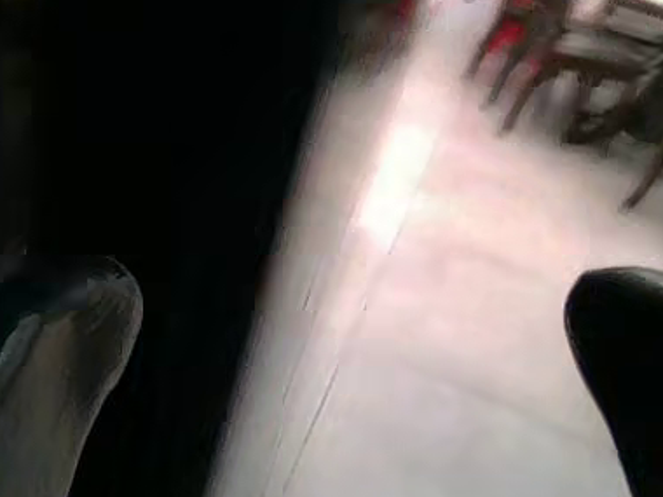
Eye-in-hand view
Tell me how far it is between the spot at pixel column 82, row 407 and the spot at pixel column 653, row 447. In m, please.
0.069
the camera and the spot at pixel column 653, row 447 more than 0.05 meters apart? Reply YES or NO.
YES.
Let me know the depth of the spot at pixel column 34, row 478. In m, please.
0.070
